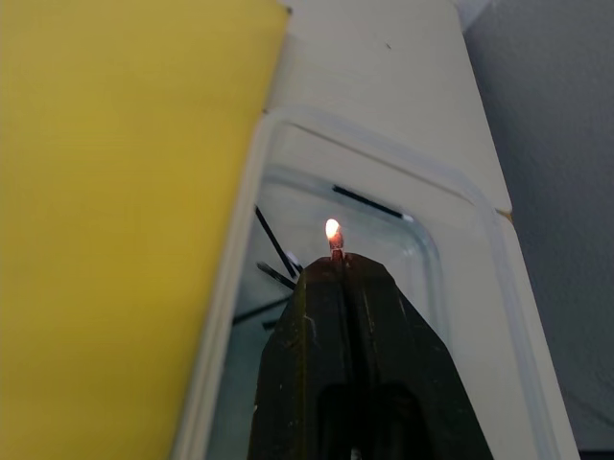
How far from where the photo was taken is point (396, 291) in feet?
0.249

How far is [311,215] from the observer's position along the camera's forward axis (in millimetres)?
208

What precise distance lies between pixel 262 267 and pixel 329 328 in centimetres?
11.4

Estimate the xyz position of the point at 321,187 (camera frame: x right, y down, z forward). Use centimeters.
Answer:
(1.0, -2.5, 22.6)

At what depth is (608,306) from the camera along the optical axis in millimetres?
325

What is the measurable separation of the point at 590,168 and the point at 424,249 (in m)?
0.271

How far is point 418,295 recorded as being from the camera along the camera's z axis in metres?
0.210

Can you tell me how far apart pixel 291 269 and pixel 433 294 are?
0.089 meters

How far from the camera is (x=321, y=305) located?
0.234ft

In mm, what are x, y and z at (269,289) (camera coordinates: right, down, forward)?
(-17, 28, 172)

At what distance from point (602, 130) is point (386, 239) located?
314 millimetres

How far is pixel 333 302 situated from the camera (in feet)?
0.237

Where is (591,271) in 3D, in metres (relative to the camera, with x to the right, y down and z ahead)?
(0.268, 0.039, 0.346)

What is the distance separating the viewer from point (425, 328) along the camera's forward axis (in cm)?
7.0

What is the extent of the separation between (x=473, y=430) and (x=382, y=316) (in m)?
0.022

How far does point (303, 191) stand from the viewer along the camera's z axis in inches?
8.55

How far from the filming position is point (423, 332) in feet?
0.227
